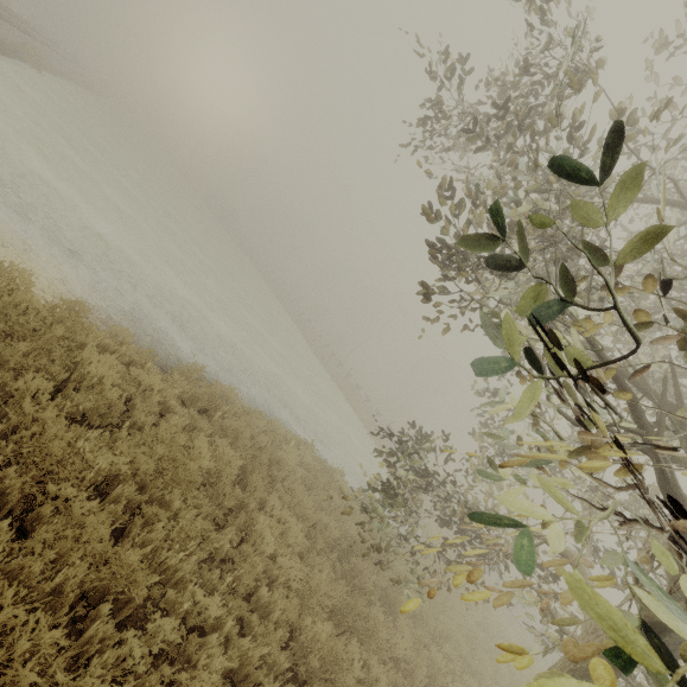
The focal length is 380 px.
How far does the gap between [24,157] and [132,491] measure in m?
12.6

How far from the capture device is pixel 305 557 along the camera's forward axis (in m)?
6.81

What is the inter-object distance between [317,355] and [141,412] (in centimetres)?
2964

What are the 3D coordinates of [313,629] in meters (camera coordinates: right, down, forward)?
(-0.39, 3.81, 5.04)

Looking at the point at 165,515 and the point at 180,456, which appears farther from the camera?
the point at 180,456

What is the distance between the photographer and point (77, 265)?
882 centimetres

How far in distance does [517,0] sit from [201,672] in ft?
27.3

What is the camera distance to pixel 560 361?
1088mm

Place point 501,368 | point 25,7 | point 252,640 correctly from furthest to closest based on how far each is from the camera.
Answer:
point 25,7 > point 252,640 > point 501,368

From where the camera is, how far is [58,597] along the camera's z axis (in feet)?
10.8

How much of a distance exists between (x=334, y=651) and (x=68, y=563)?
11.6 ft

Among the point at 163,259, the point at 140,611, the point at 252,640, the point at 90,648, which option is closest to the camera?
the point at 90,648

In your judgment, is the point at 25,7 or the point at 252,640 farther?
the point at 25,7

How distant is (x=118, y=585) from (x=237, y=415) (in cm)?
519

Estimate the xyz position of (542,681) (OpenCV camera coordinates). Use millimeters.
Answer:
(336, 570, 628)

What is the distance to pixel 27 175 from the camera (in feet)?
35.4

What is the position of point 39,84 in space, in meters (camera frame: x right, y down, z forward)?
(-17.72, -15.09, 22.67)

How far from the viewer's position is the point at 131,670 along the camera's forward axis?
10.7ft

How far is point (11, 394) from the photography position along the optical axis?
4.44 metres

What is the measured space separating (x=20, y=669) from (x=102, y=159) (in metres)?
26.9

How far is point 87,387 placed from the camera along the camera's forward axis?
5791mm
